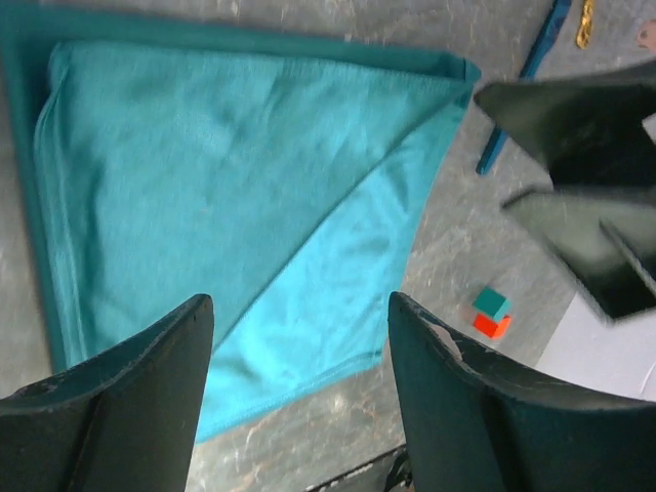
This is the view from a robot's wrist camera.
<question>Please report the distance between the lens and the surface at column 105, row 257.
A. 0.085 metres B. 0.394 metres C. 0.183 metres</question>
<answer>C</answer>
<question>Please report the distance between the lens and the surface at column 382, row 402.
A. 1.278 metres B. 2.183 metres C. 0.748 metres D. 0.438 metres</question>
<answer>D</answer>
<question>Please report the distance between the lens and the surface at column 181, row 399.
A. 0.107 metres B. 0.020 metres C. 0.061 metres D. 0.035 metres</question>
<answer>A</answer>
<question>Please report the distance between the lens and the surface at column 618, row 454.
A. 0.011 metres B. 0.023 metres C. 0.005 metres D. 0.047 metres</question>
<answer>D</answer>
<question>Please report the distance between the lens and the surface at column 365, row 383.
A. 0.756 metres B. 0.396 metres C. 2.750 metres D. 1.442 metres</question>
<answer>B</answer>
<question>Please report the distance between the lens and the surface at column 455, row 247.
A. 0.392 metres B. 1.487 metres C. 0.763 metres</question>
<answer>A</answer>
